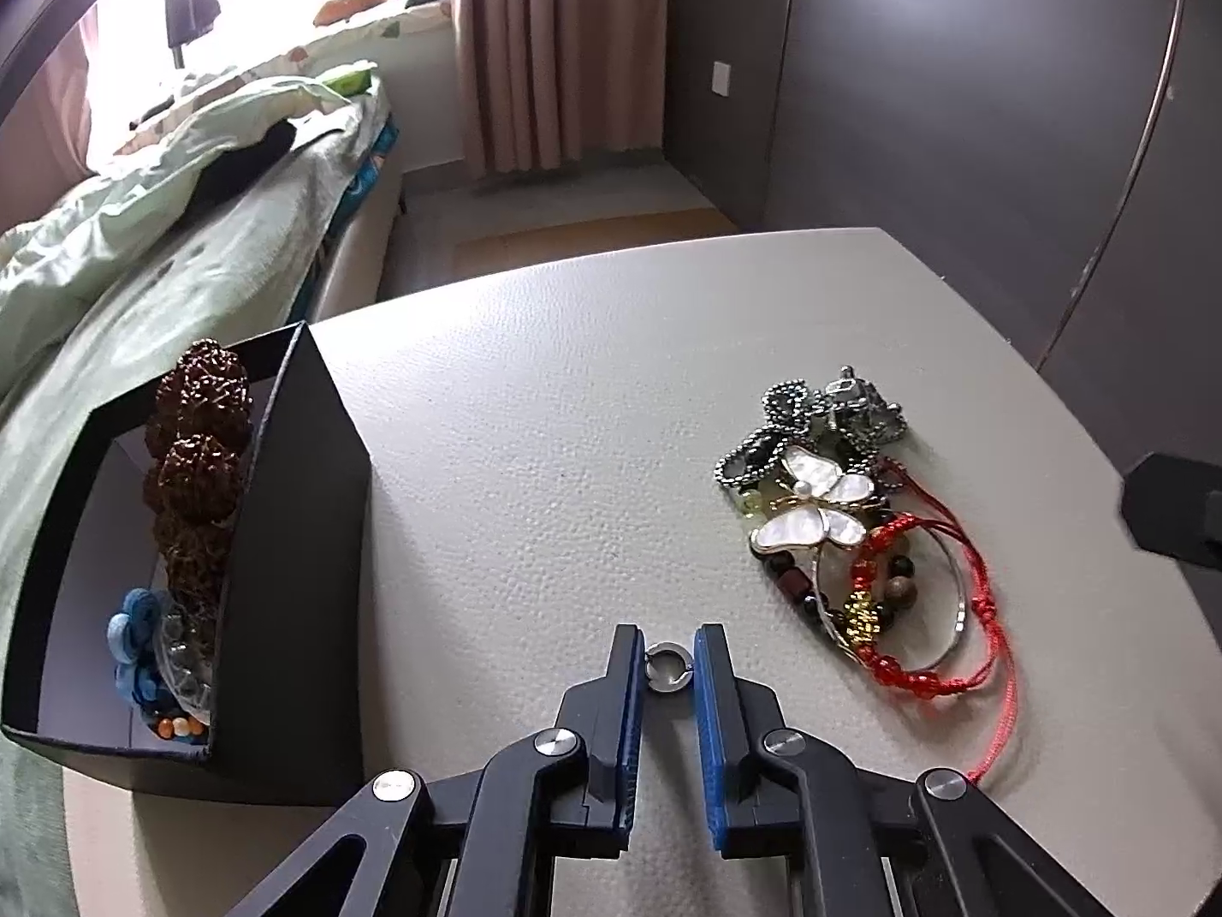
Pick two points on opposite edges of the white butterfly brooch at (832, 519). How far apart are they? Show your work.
Actual size ≈ 2.6 cm
Edge pixels: (780, 500), (866, 532)
Apparent size = √((866 - 780)² + (532 - 500)²) = 92 px
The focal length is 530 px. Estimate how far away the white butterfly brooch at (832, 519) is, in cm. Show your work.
Depth = focal length · actual size / apparent size = 530 · 2.6 / 92 = 15.0 cm
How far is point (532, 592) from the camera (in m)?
0.136
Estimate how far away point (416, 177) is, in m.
1.255
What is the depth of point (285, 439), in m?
0.099
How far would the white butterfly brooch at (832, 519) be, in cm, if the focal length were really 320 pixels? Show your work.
Depth = focal length · actual size / apparent size = 320 · 2.6 / 92 = 9.0 cm
